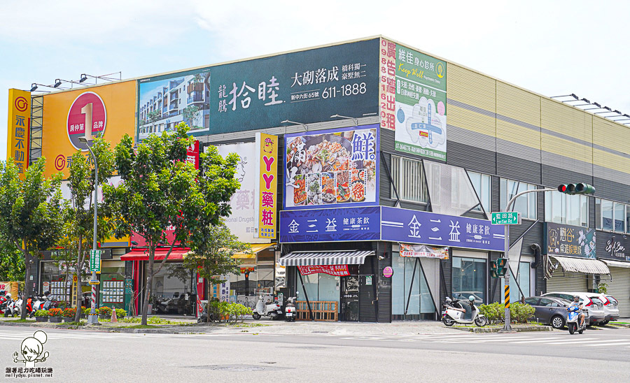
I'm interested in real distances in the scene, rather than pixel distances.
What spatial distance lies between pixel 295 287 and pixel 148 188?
10158 millimetres

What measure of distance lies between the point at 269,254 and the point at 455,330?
36.6 feet

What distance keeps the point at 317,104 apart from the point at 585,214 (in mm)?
24006

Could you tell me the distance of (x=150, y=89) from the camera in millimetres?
45281

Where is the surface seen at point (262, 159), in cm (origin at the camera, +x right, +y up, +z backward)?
(-273, 165, -3806)

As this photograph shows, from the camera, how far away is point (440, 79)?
40.4m

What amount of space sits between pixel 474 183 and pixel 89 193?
846 inches

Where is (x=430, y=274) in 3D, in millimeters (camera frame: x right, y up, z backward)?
(6145, -4427, -39281)

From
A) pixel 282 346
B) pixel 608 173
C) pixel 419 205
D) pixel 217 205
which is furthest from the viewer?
pixel 608 173

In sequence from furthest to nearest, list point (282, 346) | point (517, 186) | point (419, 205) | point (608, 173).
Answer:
point (608, 173) → point (517, 186) → point (419, 205) → point (282, 346)

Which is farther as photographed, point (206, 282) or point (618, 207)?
point (618, 207)

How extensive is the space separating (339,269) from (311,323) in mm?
3031

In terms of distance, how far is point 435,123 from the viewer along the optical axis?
131 feet

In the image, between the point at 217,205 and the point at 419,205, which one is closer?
the point at 217,205

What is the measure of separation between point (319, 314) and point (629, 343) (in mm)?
15944

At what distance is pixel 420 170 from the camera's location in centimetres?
3922

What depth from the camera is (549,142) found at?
48.5 metres

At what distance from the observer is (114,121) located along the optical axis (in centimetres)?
4669

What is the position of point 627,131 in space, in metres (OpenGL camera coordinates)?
(24.14, 4.68, -56.84)

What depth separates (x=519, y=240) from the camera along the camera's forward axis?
4594 centimetres

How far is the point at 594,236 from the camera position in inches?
2061

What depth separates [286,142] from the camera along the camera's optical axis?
39094mm

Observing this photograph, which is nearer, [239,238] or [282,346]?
[282,346]
